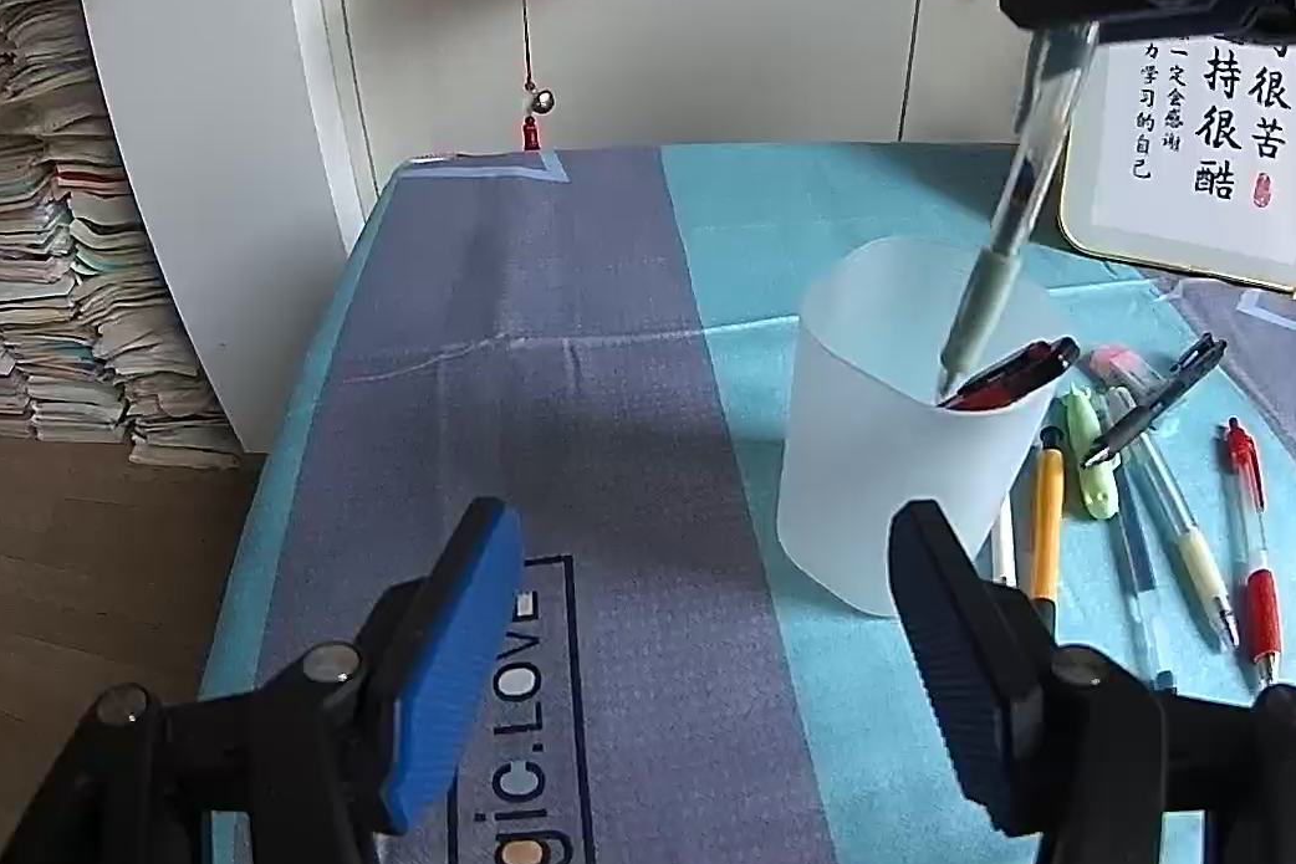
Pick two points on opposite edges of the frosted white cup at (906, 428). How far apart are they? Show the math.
Physical size ≈ 6.5 cm
Endpoints: (789, 415), (1032, 442)
Apparent size = √((1032 − 789)² + (442 − 415)²) = 244 px
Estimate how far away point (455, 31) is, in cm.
61.1
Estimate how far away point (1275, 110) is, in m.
0.354
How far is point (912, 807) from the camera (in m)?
0.173
